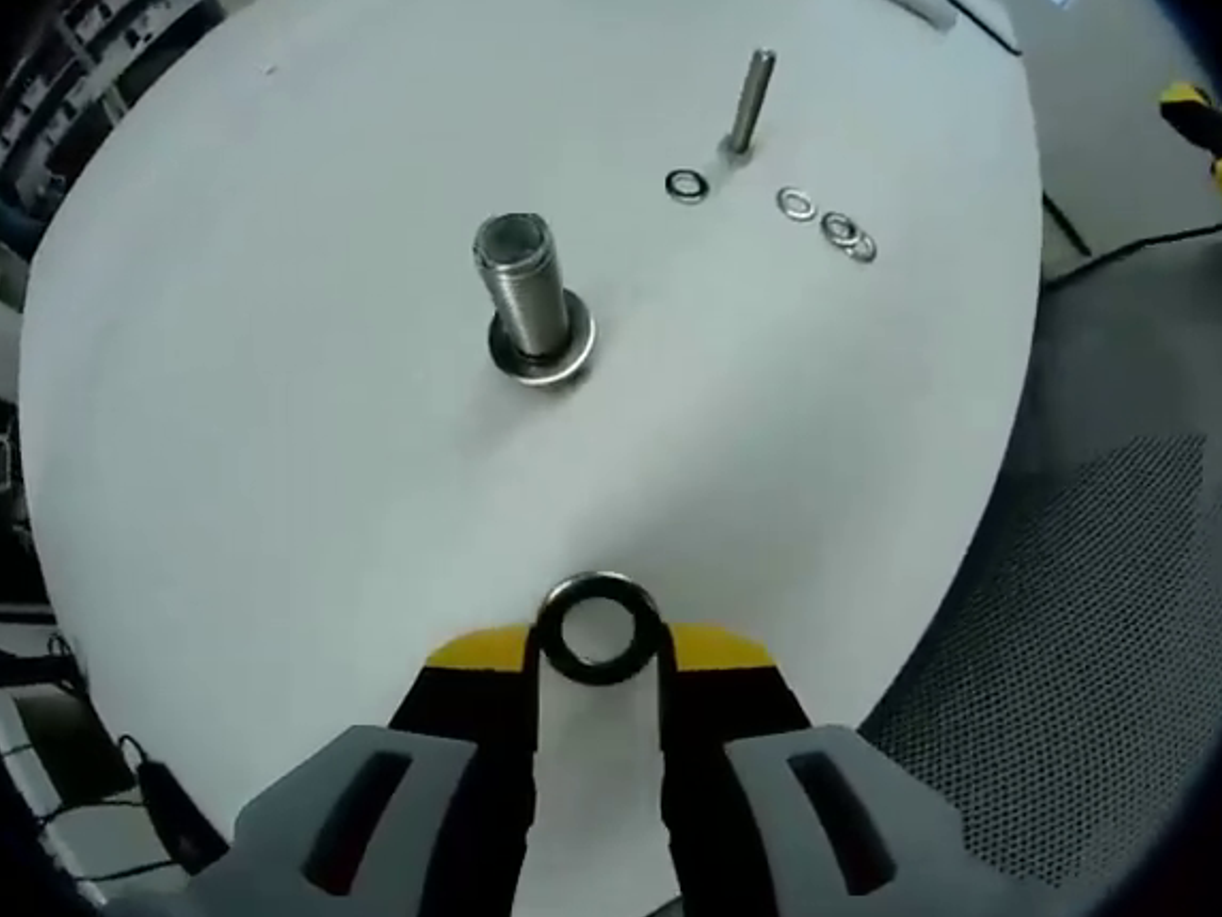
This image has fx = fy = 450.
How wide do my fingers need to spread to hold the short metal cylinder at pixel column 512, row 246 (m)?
0.019m
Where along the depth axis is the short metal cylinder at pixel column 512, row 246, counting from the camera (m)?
0.102m
